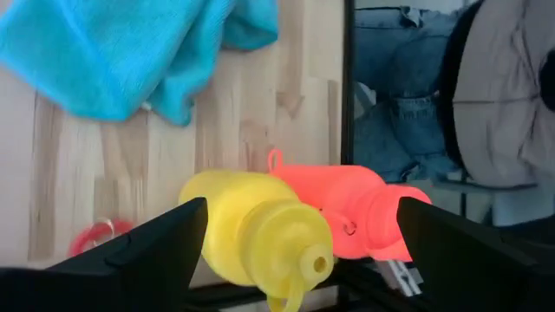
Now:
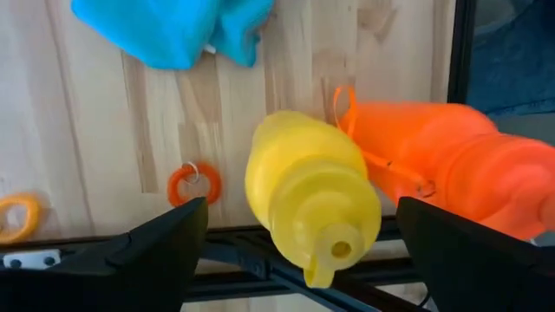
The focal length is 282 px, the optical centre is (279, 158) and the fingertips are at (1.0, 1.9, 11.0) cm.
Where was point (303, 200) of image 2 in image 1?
[278, 231]
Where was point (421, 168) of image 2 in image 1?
[344, 212]
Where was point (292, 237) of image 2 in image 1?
[269, 267]
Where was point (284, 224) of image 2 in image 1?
[263, 255]
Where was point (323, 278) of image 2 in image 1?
[296, 301]
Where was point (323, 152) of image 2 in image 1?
[279, 196]
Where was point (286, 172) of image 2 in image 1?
[253, 213]
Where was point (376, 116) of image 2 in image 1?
[300, 175]
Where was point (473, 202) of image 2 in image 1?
[387, 233]
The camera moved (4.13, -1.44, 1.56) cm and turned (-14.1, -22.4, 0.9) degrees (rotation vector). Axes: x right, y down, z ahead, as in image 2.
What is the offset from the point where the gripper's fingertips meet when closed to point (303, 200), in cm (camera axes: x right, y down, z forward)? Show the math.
Match in image 1: (278, 231)
Lens distortion: small
Corrected for the turn = (278, 231) rotated by (14.1, 22.4, -0.9) degrees = (393, 161)
Shift in x = 393 − 303 = 90 px
Pixels from centre = 393 − 279 = 114 px
Depth = (focal length × move right − pixels from centre × move ahead) ÷ shift = (282 × 4.13 − 114 × 1.56) ÷ 90 = (1164.66 − 177.84) ÷ 90 = 986.82 ÷ 90 = 11.0 cm
Right of the camera = (x − centre x) × depth ÷ focal length = (303 − 279) × 11.0 ÷ 282 = 0.9 cm
Down from the camera = (y − centre y) × depth ÷ focal length = (200 − 158) × 11.0 ÷ 282 = 1.6 cm
Offset = (right, down, depth) − fingertips = (0.9, 1.6, 11.0) − (1.0, 1.9, 11.0) = (-0.1, -0.3, 0.0) cm
Would the fingertips close on that exact spot? yes
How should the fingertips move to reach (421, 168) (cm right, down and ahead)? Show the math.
Match in image 1: (344, 212)
Lens distortion: small
Corrected for the turn = (344, 212) rotated by (14.1, 22.4, -0.9) degrees = (478, 142)
Shift in x = 478 − 421 = 57 px
Pixels from centre = 478 − 279 = 199 px
Depth = (focal length × move right − pixels from centre × move ahead) ÷ shift = (282 × 4.13 − 199 × 1.56) ÷ 57 = (1164.66 − 310.44) ÷ 57 = 854.22 ÷ 57 = 15.0 cm
Right of the camera = (x − centre x) × depth ÷ focal length = (421 − 279) × 15.0 ÷ 282 = 7.6 cm
Down from the camera = (y − centre y) × depth ÷ focal length = (168 − 158) × 15.0 ÷ 282 = 0.5 cm
Offset = (right, down, depth) − fingertips = (7.6, 0.5, 15.0) − (1.0, 1.9, 11.0) = (6.6, -1.4, 4.0) cm
Would the fingertips close on that exact spot? no
